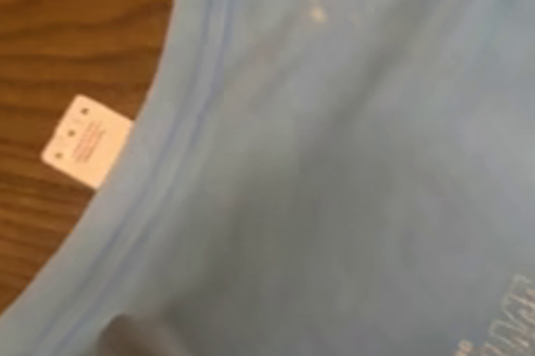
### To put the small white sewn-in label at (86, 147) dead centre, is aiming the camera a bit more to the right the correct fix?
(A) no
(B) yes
(A) no

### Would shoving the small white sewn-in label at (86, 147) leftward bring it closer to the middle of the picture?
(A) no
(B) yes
(A) no

